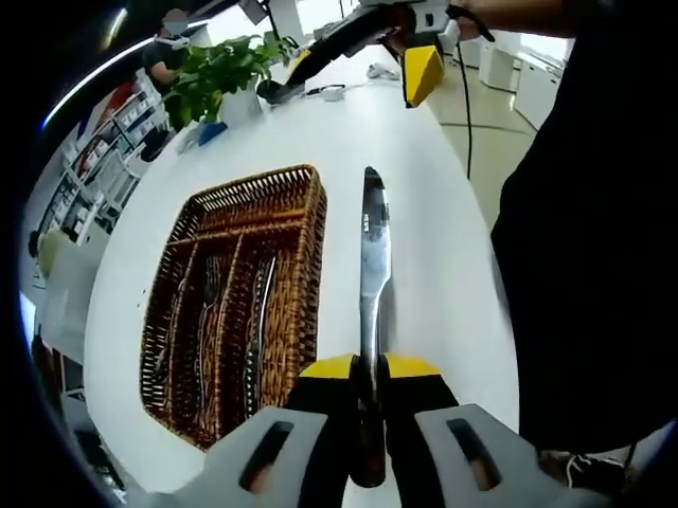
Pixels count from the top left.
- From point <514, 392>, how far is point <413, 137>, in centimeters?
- Just about 41.2 cm.
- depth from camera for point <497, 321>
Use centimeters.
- Roughly 19.5 cm.
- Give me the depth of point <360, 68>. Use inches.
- The depth is 25.9 in.
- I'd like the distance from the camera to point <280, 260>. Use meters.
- Its depth is about 0.259 m.
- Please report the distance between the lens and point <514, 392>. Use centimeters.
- I'd estimate 15.5 cm.
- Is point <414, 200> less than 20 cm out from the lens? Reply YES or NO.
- NO
